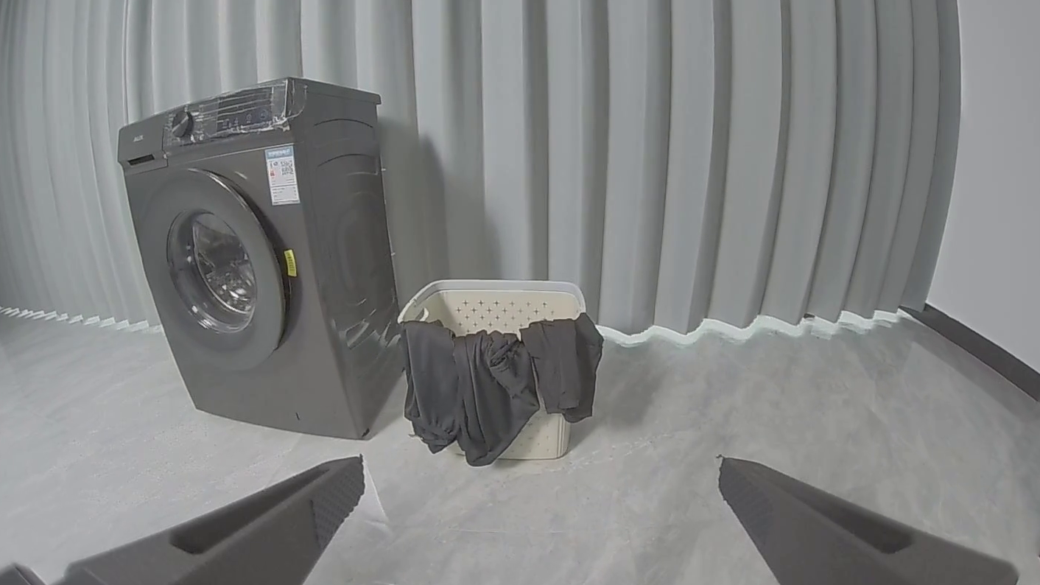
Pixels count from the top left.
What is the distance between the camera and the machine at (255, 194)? 0.651 metres
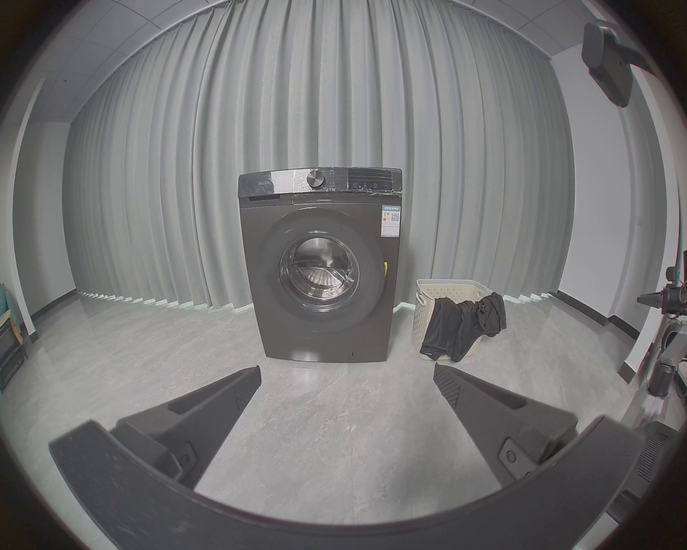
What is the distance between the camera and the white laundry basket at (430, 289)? 0.949 metres
